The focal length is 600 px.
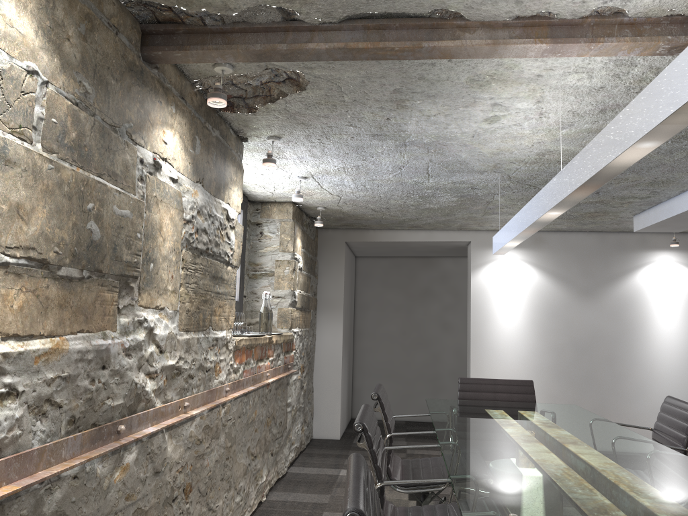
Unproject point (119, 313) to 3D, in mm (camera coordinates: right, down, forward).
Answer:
(-714, 177, 1898)

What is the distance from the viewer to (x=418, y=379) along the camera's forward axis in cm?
732

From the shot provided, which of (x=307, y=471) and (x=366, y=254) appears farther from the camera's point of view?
(x=366, y=254)

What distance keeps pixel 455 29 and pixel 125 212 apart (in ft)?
4.03

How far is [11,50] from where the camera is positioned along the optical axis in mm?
1350

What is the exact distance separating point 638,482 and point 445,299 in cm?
560

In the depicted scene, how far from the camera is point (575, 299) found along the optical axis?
5926 mm

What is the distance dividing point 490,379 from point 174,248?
7.70ft

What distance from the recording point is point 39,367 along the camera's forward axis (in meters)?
1.46

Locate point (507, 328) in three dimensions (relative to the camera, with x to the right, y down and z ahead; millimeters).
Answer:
(1636, 702, 5959)

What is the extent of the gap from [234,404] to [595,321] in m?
4.11

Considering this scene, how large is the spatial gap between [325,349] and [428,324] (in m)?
1.78

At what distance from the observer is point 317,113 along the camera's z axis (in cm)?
283

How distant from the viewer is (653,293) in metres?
5.86

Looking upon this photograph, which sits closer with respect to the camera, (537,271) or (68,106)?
(68,106)

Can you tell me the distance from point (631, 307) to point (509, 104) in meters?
4.02

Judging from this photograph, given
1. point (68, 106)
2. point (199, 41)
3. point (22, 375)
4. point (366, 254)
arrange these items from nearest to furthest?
1. point (22, 375)
2. point (68, 106)
3. point (199, 41)
4. point (366, 254)

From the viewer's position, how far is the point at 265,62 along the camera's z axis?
90.4 inches

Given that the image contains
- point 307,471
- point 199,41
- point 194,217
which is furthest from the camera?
point 307,471

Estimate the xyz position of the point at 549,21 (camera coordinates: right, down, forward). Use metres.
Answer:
(0.66, -0.76, 1.92)

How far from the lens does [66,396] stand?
1.58 metres

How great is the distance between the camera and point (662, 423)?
3.04m

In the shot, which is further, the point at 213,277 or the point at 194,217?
the point at 213,277
